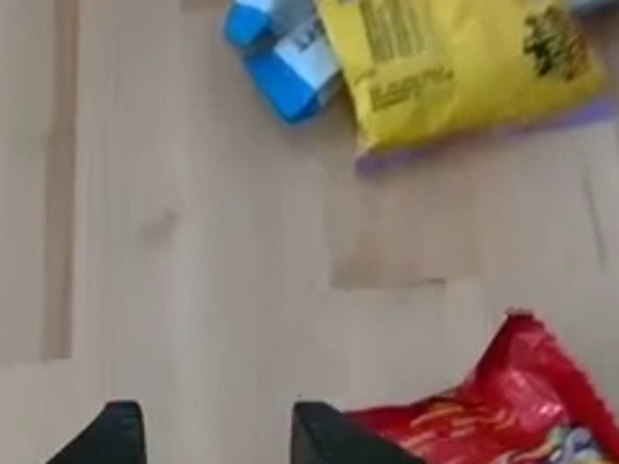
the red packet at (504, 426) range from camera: 22.8 cm.
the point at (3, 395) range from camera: 26.4 cm.
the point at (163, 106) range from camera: 30.7 cm.
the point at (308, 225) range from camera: 27.9 cm.
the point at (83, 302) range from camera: 27.6 cm.
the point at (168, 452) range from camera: 25.0 cm.
